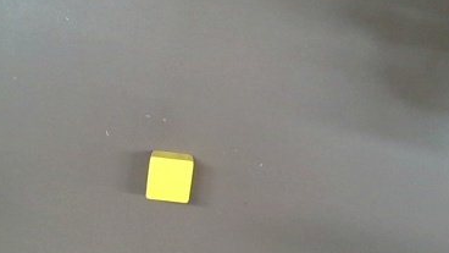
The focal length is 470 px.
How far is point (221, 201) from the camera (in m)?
0.590
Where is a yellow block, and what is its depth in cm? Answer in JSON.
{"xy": [168, 181], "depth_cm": 53.2}
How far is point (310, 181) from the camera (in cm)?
58.6
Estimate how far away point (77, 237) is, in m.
0.597
